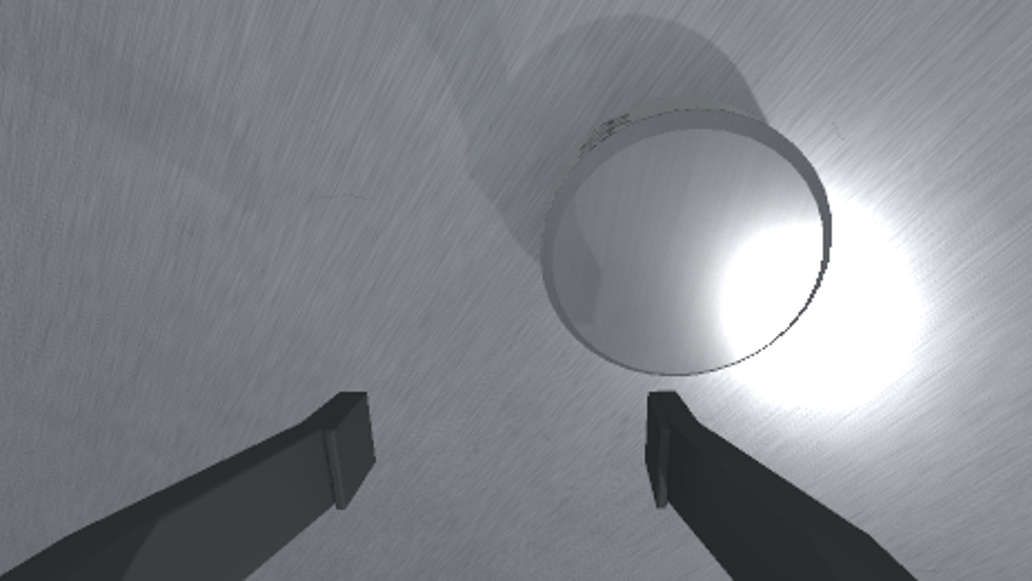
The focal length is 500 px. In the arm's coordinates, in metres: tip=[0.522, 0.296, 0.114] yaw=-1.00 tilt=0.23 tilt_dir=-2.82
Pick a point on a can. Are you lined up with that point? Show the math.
Can: pixel (683, 237)
Going straight down, the gripper lands at: (539, 298)
Offset right in the picture ~ 0.047 m
Offset up in the picture ~ 0.040 m
Picture right, in the arm's axes = (cos(yaw), sin(yaw)) = (cos(-1.00), sin(-1.00)) = (0.540, -0.841)
Picture up, in the arm's axes = (-sin(yaw), cos(yaw)) = (0.841, 0.540)
Move = offset right * picture right + offset up * picture up = 0.047 * (0.540, -0.841) + 0.040 * (0.841, 0.540) = (0.059, -0.018) m
New position = tip + move = (0.522, 0.296) + (0.059, -0.018) = (0.581, 0.278) m
Distance to move = sqrt(0.059**2 + (-0.018)**2) = 0.062 m
Lined up (within 0.02 m)? 0.062 >= 0.02, so no
